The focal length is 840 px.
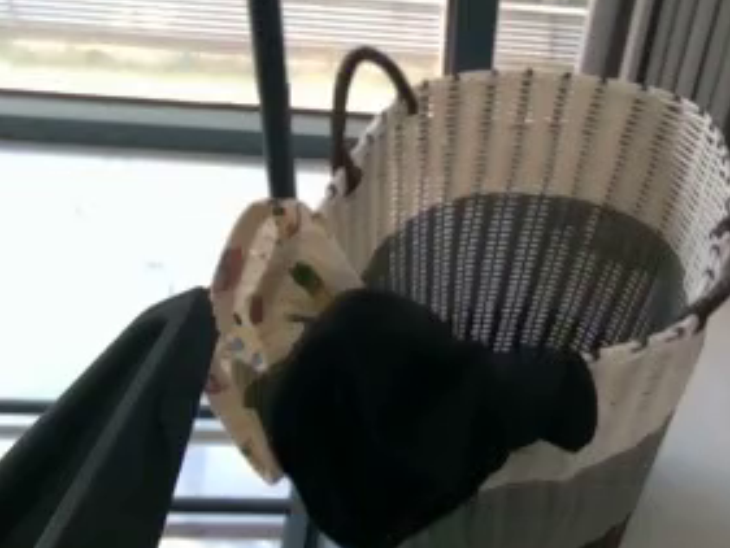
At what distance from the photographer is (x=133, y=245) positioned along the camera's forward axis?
1366 mm

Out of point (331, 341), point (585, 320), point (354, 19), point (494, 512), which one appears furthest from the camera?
point (354, 19)

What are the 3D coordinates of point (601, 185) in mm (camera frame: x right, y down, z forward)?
(271, -100, 938)

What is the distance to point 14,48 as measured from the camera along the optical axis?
161.7 cm

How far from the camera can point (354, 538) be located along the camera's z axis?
1.849 feet

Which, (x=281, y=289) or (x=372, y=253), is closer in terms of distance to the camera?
(x=281, y=289)

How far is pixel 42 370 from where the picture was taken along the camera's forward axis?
3.818 feet

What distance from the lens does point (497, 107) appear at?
0.88 metres

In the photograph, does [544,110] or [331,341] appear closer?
[331,341]

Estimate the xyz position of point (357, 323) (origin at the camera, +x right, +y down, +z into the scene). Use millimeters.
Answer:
(-2, 29, 494)

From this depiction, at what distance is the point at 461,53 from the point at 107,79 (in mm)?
678

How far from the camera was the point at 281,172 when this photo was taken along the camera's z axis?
0.78m

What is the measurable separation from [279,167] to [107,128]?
0.92 metres

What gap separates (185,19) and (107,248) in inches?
17.82

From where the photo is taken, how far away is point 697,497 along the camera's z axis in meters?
1.00

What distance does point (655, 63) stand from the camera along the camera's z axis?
1189 millimetres

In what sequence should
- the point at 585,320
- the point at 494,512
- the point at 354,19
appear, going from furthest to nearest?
the point at 354,19, the point at 585,320, the point at 494,512

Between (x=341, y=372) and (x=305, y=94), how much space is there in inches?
46.60

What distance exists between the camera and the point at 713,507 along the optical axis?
39.01 inches

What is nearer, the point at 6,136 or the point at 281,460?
the point at 281,460

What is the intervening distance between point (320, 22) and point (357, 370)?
114.7cm

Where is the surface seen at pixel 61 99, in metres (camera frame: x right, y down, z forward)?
(-0.537, -0.310, 1.615)

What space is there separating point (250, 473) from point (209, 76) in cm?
84.6
